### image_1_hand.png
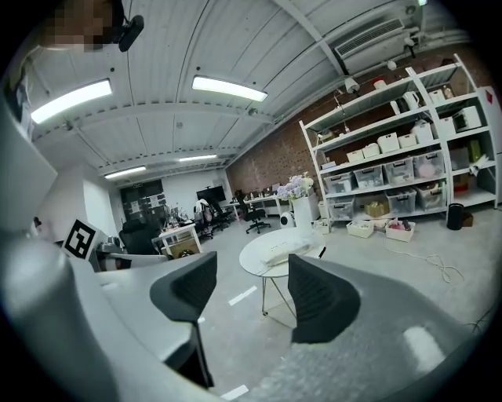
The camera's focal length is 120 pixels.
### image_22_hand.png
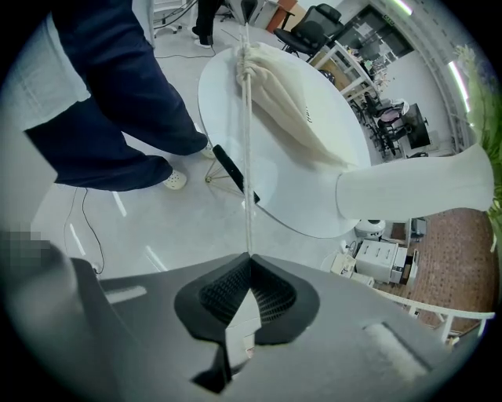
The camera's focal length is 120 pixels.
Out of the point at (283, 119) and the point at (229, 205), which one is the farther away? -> the point at (229, 205)
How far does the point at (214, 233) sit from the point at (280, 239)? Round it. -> 52 cm
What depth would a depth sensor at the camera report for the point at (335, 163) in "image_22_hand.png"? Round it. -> 18 cm
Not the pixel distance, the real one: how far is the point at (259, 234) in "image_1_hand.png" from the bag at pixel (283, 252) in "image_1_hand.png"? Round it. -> 234 cm
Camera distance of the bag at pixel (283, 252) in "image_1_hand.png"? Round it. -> 50 cm
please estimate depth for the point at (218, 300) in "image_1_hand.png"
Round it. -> 100 cm
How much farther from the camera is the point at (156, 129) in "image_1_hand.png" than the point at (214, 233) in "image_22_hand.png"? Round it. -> 125 cm
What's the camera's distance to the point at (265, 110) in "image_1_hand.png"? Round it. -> 260 cm
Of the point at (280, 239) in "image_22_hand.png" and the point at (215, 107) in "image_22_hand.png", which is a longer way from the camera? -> the point at (280, 239) in "image_22_hand.png"
